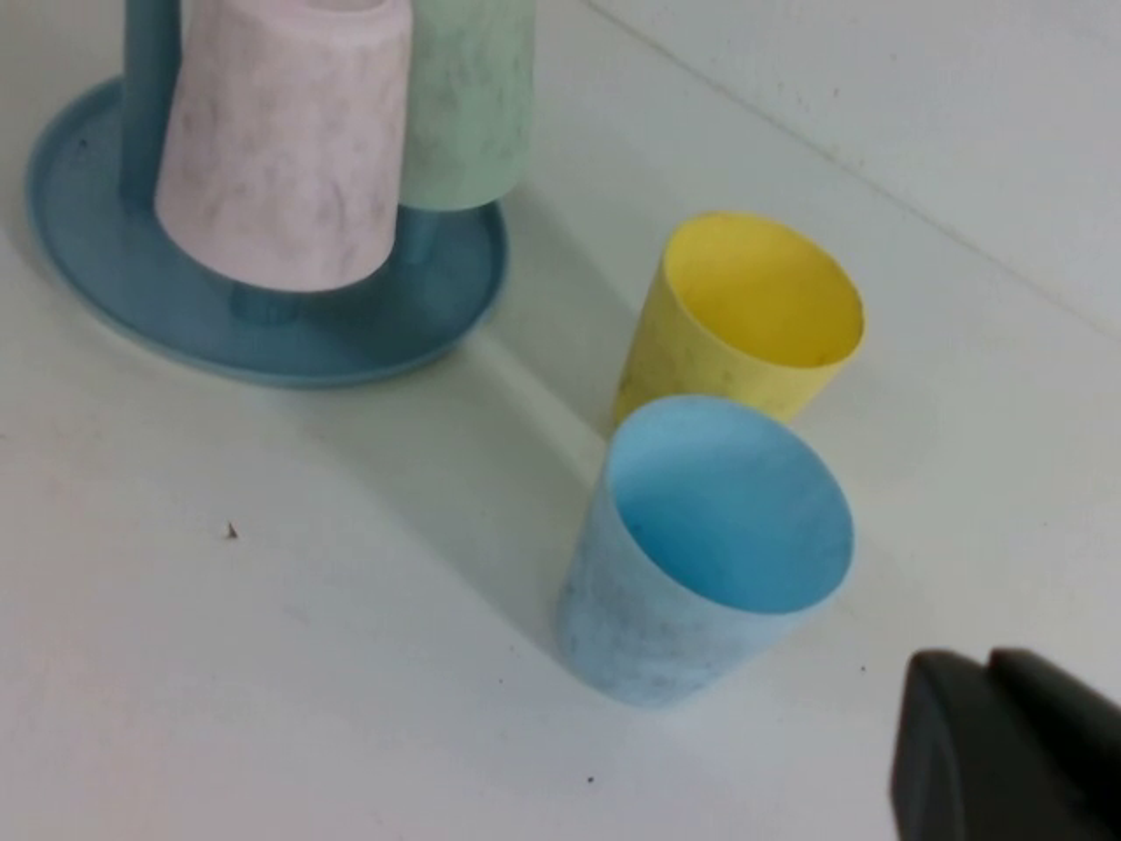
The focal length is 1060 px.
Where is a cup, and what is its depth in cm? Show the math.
Location: (713, 544)
Edges: (663, 705), (760, 414)
Size in the image = sqrt((760 - 663)^2 + (705 - 414)^2) = 307 px
True size ≈ 9.8 cm
Distance = focal length * true size / size in the image = 1060 * 9.8 / 307 = 33.8 cm
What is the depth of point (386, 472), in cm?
37.7
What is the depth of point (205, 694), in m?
0.312
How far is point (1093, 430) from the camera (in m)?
0.510
